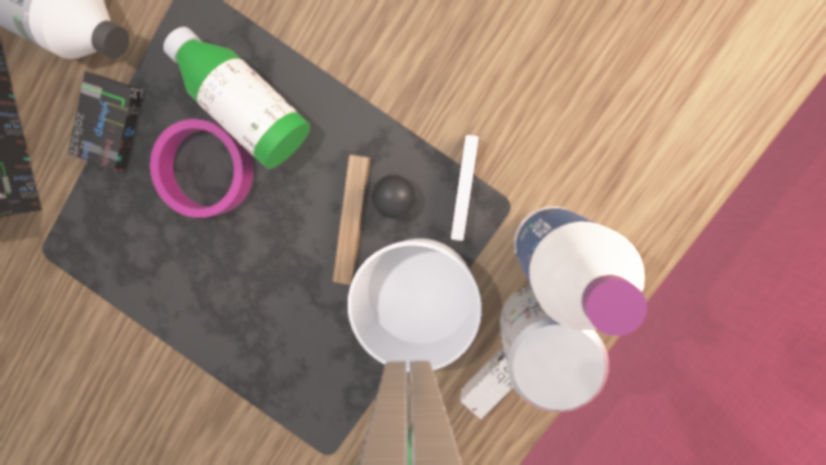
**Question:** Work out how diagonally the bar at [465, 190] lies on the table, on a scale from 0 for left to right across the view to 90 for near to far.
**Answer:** about 82°

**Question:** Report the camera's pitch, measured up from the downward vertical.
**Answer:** about 10°

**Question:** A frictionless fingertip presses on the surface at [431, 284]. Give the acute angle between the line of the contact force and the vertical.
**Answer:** about 0°

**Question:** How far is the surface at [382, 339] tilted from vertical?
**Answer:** about 6°

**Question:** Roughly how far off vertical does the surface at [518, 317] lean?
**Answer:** about 0°

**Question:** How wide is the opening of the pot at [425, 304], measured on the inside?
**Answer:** about 0.11 metres

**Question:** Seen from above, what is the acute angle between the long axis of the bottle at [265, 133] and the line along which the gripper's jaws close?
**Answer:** about 44°

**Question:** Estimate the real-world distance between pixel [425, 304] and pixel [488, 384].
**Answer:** about 0.09 metres

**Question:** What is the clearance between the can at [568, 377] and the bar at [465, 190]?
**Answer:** about 0.07 metres

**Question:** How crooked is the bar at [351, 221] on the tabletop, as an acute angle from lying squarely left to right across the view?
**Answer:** about 81°

